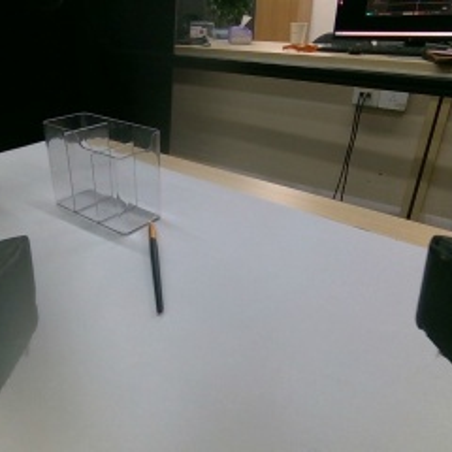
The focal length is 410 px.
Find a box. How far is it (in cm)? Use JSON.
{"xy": [100, 191], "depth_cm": 42.4}
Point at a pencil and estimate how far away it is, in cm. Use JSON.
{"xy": [153, 230], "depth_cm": 42.6}
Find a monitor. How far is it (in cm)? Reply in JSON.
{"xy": [419, 21], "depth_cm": 152.3}
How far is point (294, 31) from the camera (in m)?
1.861
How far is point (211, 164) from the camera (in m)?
1.869
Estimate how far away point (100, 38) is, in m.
1.292
